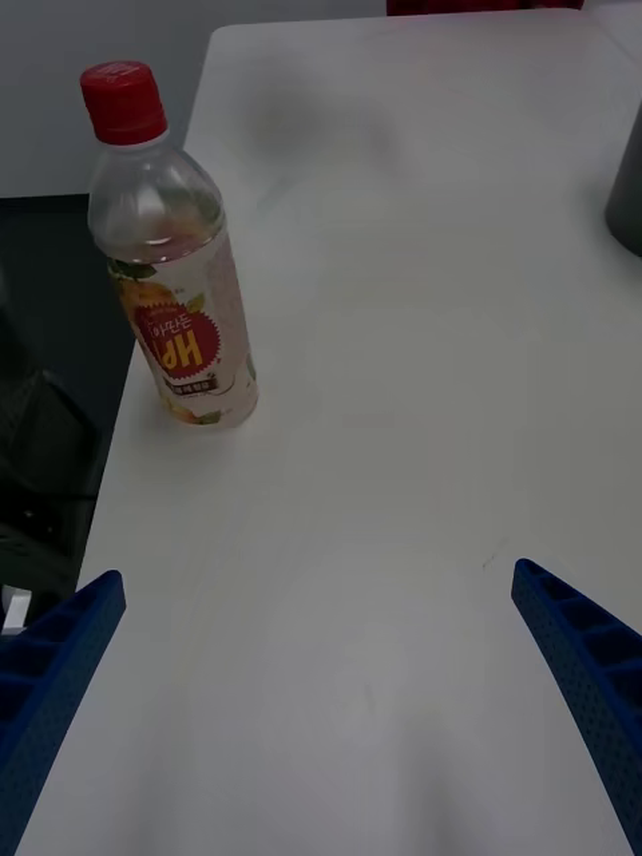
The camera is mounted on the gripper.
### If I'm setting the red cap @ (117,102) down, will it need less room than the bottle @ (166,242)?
Yes

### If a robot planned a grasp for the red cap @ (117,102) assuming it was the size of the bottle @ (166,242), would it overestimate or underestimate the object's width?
Overestimate

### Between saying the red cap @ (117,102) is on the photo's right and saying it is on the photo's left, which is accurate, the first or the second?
The second

